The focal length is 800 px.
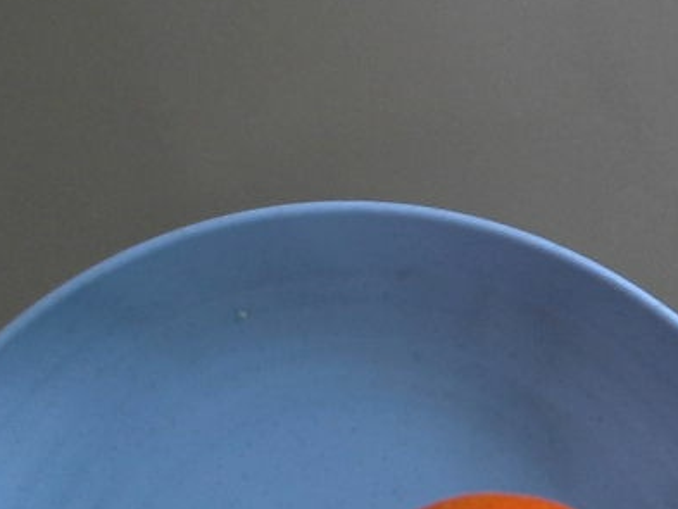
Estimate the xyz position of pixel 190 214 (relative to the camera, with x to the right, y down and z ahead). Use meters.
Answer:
(-0.039, -0.011, 0.215)

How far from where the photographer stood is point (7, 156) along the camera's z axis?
0.223 meters

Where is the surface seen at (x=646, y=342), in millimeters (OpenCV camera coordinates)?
(70, 20, 178)

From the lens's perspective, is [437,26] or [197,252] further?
[437,26]

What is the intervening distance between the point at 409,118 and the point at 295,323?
0.201ft

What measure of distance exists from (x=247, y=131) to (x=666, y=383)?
4.83 inches

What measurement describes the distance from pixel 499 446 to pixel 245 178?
9.4 cm

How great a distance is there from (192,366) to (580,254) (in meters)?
0.100

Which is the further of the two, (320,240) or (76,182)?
(76,182)

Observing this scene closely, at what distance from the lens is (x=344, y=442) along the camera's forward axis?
0.195m

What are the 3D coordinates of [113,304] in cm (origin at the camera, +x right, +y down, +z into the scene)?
(-5.0, 1.1, 18.6)

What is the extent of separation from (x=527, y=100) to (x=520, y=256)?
0.048 metres

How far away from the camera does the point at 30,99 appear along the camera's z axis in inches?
8.79

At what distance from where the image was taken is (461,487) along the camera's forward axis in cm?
19.0

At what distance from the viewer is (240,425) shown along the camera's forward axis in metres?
0.199

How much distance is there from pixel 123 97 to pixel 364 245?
0.273ft

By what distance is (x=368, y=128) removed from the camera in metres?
0.209

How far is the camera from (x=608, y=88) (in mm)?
201

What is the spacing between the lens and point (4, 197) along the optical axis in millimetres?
222

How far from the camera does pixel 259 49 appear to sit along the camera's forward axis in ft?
0.707

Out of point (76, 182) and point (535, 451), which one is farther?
point (76, 182)
